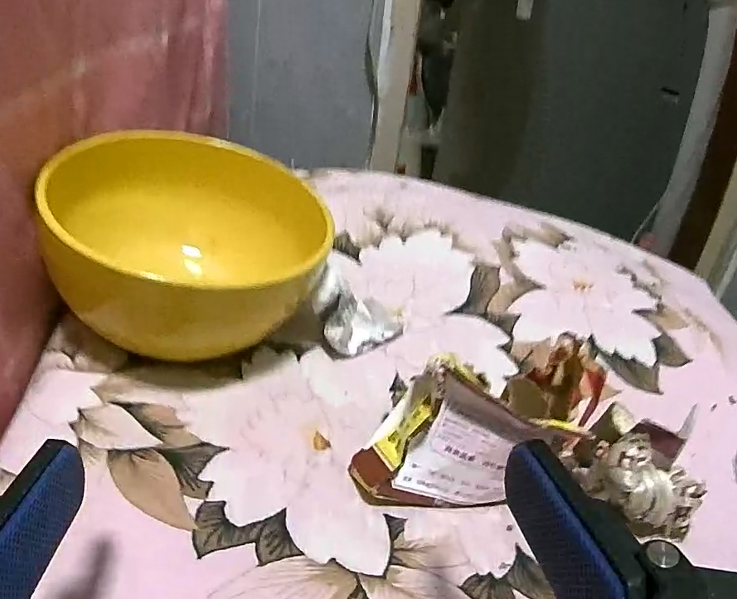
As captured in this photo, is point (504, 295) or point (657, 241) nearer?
point (504, 295)

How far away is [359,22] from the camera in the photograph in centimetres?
57.3

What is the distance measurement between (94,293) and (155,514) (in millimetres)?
84

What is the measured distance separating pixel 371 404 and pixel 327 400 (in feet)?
0.067

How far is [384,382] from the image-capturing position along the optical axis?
236 millimetres

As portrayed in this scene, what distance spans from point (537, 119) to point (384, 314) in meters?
0.938

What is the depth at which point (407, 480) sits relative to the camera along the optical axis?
0.178 m

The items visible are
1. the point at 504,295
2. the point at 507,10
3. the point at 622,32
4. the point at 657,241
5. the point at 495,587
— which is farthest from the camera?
the point at 657,241

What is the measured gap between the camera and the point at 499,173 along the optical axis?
115.7cm

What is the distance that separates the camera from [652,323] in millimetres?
278

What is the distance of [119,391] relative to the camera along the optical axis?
19.1 cm

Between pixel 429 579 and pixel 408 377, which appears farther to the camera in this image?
pixel 408 377

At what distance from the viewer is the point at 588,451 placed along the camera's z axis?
193 millimetres

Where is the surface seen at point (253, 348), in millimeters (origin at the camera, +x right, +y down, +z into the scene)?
(-54, 23, 235)

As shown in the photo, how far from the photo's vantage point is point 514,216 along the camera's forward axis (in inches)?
13.95

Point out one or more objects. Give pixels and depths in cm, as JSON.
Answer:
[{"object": "yellow bowl", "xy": [179, 255], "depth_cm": 27.3}]

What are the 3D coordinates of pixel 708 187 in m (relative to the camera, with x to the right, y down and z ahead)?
(0.703, -0.220, 0.851)

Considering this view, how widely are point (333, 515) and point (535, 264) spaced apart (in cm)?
19.9
